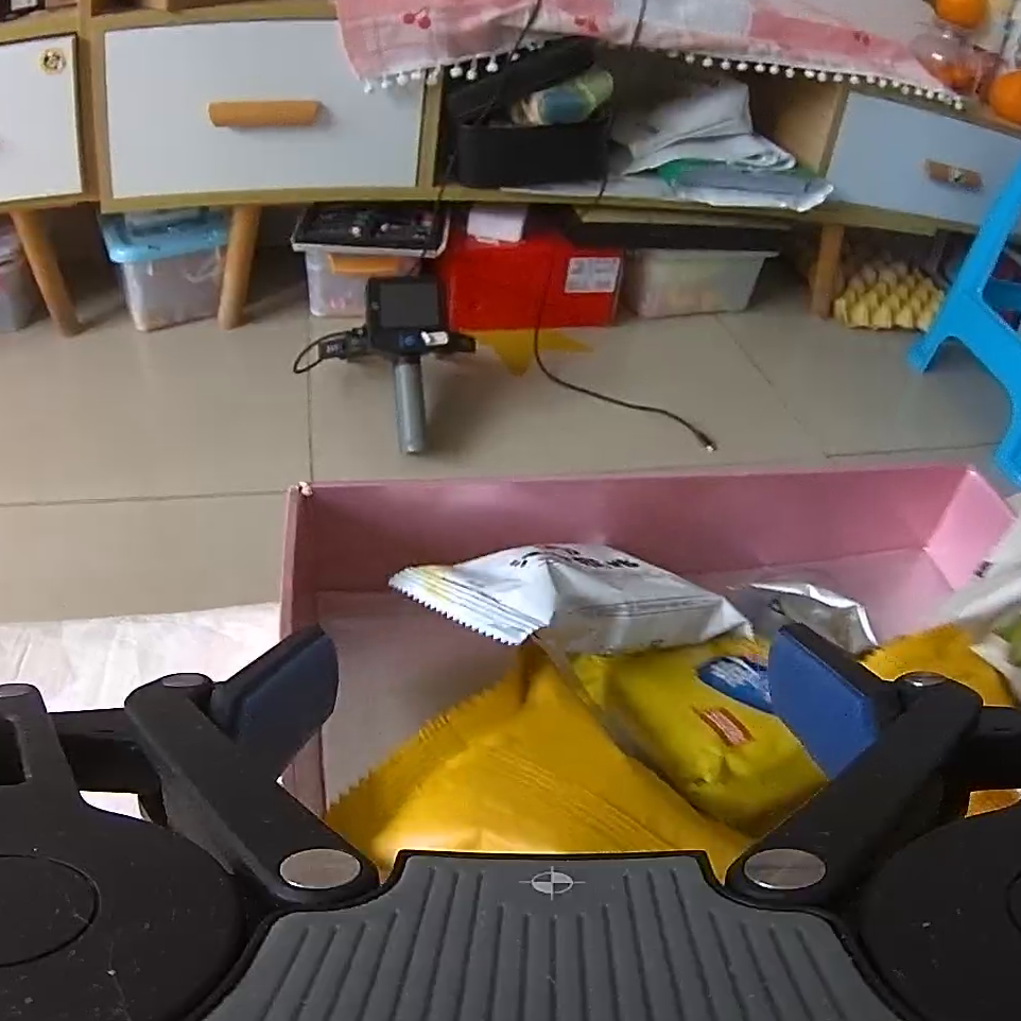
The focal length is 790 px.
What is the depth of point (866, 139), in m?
0.990
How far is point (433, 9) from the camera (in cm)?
75.6
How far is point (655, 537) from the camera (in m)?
0.260
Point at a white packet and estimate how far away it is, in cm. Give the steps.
Position in the image: (593, 600)
Opposite edges: (415, 600), (725, 600)
Size in the image = 725 - 415 = 310 px
Actual size ≈ 8.4 cm
Depth = focal length * actual size / size in the image = 790 * 8.4 / 310 = 21.4 cm
